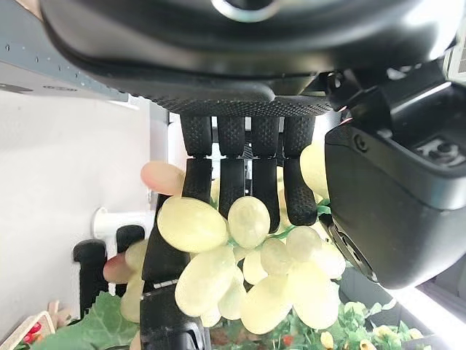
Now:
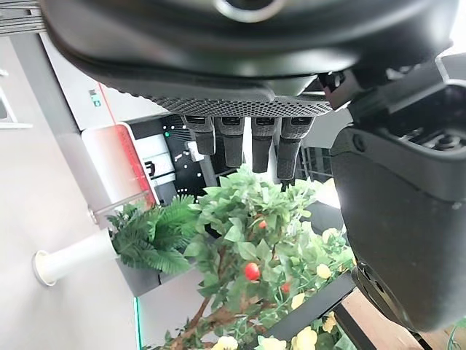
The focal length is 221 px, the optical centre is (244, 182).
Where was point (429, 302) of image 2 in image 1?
on the gripper
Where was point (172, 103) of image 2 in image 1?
on the gripper
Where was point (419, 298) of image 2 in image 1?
on the gripper
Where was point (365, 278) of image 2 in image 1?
on the gripper
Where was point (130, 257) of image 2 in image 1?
hidden
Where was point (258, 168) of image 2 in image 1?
moved
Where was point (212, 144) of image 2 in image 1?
moved
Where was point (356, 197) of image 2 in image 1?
on the gripper
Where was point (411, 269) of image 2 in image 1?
on the gripper
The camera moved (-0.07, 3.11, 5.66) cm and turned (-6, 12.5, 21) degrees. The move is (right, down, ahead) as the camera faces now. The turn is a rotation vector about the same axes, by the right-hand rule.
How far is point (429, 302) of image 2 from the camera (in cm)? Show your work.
Same point in image 1: it moves with the camera, so can't triangulate
Estimated depth: about 6.6 cm
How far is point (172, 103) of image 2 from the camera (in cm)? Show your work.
Same point in image 1: it moves with the camera, so can't triangulate
Estimated depth: about 7.6 cm
